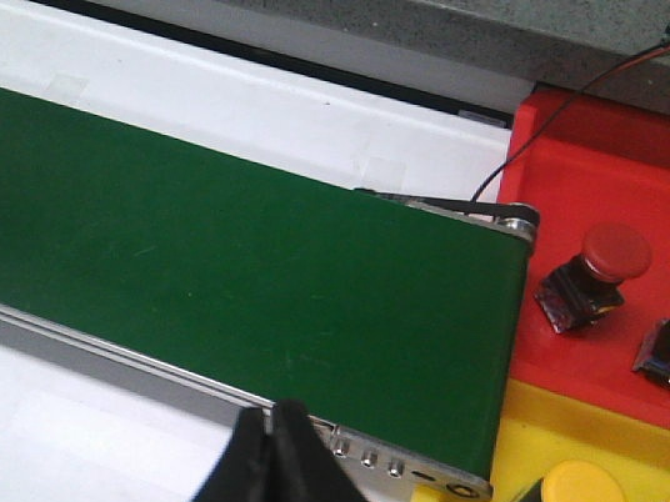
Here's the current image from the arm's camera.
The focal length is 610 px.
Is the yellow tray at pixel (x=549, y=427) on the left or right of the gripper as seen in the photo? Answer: right
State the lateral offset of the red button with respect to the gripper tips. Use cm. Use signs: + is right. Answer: 19.5
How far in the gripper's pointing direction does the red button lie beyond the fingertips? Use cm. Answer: 24.3
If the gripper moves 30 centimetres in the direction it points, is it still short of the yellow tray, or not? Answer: No
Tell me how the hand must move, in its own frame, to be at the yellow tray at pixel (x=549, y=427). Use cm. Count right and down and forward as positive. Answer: (16.6, 14.1, 22.4)
